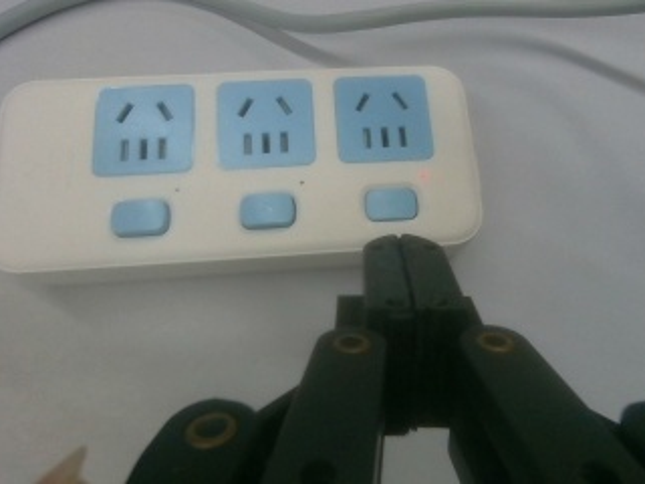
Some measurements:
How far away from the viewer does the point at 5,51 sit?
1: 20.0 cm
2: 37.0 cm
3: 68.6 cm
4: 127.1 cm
1
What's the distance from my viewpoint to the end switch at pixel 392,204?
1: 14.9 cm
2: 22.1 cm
1
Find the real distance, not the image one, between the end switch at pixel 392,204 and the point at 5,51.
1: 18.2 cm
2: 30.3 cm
1
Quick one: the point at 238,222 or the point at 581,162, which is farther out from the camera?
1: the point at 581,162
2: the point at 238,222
1
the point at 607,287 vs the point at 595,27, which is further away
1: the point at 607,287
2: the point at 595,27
2
